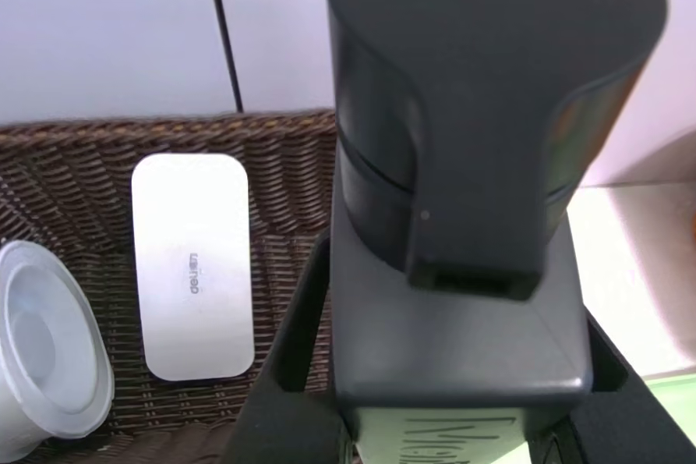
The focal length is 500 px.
Along whichever side is longest, how long is the flat white case?
5.1 in
Estimate the flat white case's real width, not how big it looks in the image.
2.4 in
Kindly provide the distance between the flat white case seen at (193, 267) and the white round ribbed container seen at (3, 353).
3.7 in
The flat white case vs the white round ribbed container, which is nearer the lens?
the white round ribbed container
